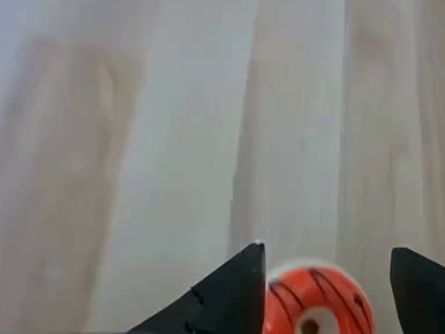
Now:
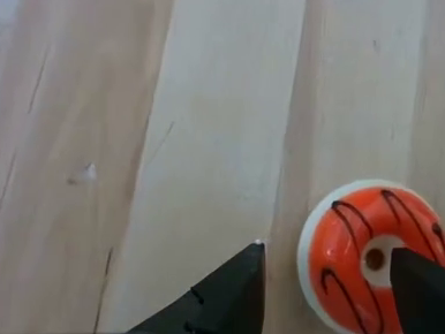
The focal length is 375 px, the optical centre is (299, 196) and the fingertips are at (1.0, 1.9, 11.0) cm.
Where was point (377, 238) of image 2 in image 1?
[308, 312]
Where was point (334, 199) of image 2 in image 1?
[272, 281]
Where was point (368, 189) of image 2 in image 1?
[299, 269]
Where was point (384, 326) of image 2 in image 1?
out of view
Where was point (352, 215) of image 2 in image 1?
[286, 294]
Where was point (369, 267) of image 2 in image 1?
out of view
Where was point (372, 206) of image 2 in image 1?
[303, 285]
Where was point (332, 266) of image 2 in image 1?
out of view
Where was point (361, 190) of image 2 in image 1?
[293, 271]
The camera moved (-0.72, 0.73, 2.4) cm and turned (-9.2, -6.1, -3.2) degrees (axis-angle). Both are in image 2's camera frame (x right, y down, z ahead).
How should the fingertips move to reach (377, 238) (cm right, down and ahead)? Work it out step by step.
Match in image 1: (308, 312)
Lens distortion: small
Without the rotation = (308, 312) rotated by (9.2, 6.1, 3.2) degrees = (343, 251)
Parallax in x = 343 - 377 = -34 px
Pixels from centre = 343 - 299 = 44 px
Depth = (focal length * move right - pixels from centre * move ahead) / parallax = (375 * (-0.72) - 44 * 2.4) / (-34) = (-270 - 105.6) / (-34) = -375.6 / (-34) = 11.0 cm
Right of the camera = (x - centre x) * depth / focal length = (377 - 299) * 11.0 / 375 = 2.3 cm
Down from the camera = (y - centre y) * depth / focal length = (238 - 196) * 11.0 / 375 = 1.2 cm
From the fingertips = (right, down, depth) - fingertips = (2.3, 1.2, 11.0) - (1.0, 1.9, 11.0) = (1.3, -0.7, 0.0) cm
If I closed now, would that point be between the fingertips? yes
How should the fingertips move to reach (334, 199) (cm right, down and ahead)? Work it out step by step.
Match in image 1: (272, 281)
Lens distortion: small
Without the rotation = (272, 281) rotated by (9.2, 6.1, 3.2) degrees = (309, 219)
Parallax in x = 309 - 334 = -25 px
Pixels from centre = 309 - 299 = 10 px
Depth = (focal length * move right - pixels from centre * move ahead) / parallax = (375 * (-0.72) - 10 * 2.4) / (-25) = (-270 - 24) / (-25) = -294 / (-25) = 11.8 cm
Right of the camera = (x - centre x) * depth / focal length = (334 - 299) * 11.8 / 375 = 1.1 cm
Down from the camera = (y - centre y) * depth / focal length = (199 - 196) * 11.8 / 375 = 0.1 cm
From the fingertips = (right, down, depth) - fingertips = (1.1, 0.1, 11.8) - (1.0, 1.9, 11.0) = (0.1, -1.8, 0.8) cm
If I closed now, would that point be between the fingertips? maybe
